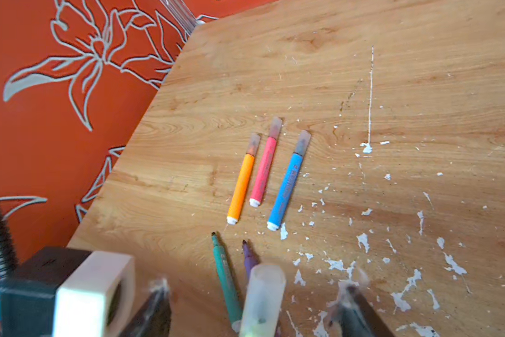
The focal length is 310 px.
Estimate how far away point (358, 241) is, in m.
0.323
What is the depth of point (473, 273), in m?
0.259
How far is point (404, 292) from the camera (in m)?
0.278
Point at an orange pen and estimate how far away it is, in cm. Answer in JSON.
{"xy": [240, 191], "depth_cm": 43.5}
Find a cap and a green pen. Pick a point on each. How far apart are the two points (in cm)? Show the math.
Cap: pixel (262, 299), depth ~ 12.7 cm
Green pen: pixel (225, 280), depth ~ 36.7 cm
Offset across the image ~ 11.1 cm
Depth offset = 36.7 - 12.7 = 24.0 cm
Total distance = sqrt(offset across the image**2 + depth offset**2) = sqrt(11.1**2 + 24.0**2) = 26.4 cm
